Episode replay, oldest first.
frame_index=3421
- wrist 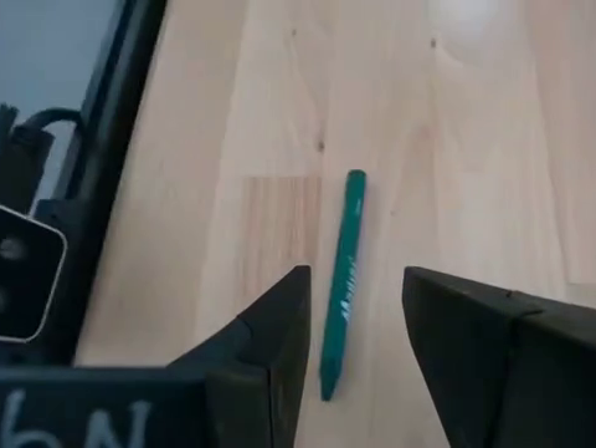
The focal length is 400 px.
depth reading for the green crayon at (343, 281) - 6.0 inches
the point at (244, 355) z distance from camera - 2.5 inches
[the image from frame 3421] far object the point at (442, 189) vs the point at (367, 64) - the point at (367, 64)
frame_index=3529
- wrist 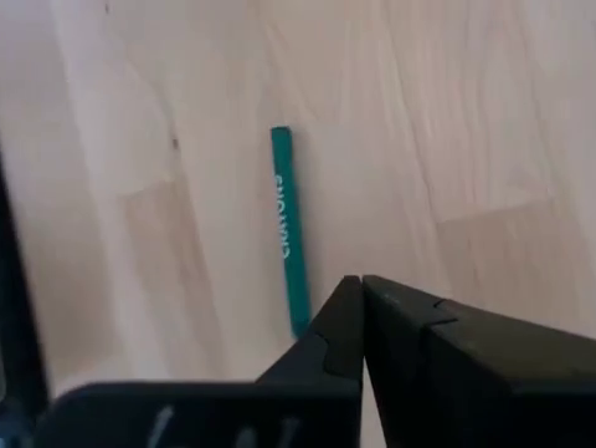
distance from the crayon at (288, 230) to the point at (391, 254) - 1.6 inches
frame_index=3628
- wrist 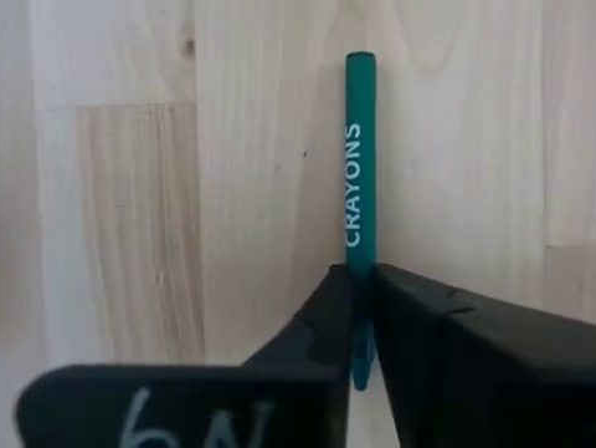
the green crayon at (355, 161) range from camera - 3.4 inches
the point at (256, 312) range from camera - 3.6 inches
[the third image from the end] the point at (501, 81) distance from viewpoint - 6.9 inches
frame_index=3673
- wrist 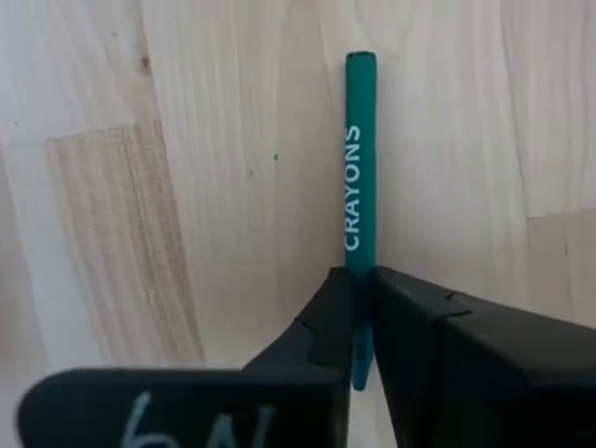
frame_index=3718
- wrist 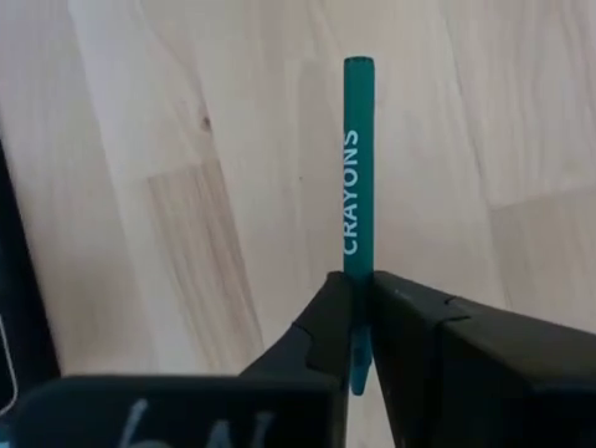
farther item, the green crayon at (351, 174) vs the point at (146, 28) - the point at (146, 28)
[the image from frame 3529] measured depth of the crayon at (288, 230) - 6.1 inches
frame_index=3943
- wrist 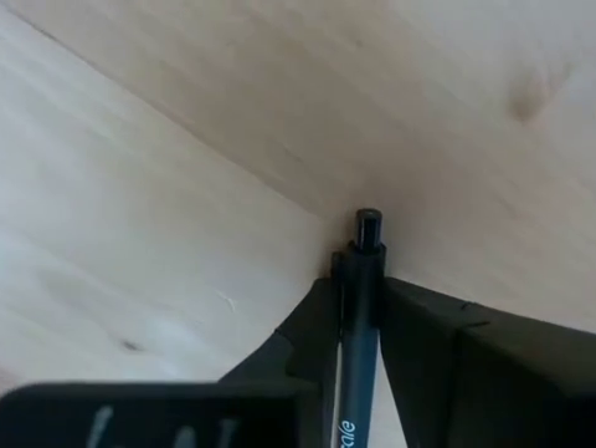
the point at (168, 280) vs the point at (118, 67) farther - the point at (168, 280)
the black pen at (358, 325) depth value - 4.0 inches
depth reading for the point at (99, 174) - 3.8 inches
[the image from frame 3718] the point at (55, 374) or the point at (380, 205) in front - the point at (380, 205)
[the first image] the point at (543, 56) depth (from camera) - 6.9 inches
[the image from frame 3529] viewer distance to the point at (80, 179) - 7.3 inches
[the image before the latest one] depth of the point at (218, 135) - 6.2 inches
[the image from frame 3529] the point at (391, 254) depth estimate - 5.8 inches
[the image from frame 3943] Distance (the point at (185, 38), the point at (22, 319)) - 3.5 inches
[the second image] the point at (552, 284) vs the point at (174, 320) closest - the point at (552, 284)
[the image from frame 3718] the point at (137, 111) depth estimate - 6.4 inches
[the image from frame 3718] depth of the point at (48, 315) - 6.9 inches
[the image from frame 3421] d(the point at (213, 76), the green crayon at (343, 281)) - 4.9 inches
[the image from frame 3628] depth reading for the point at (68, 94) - 3.6 inches
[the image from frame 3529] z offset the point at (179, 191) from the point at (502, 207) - 1.3 inches
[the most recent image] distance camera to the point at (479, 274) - 4.0 inches
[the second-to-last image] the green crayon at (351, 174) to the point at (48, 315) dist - 6.0 inches
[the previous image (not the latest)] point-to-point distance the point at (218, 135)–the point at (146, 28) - 2.0 inches
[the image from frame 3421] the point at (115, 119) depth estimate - 7.9 inches
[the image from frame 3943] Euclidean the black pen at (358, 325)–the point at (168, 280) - 2.0 inches
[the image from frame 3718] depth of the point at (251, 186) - 6.1 inches
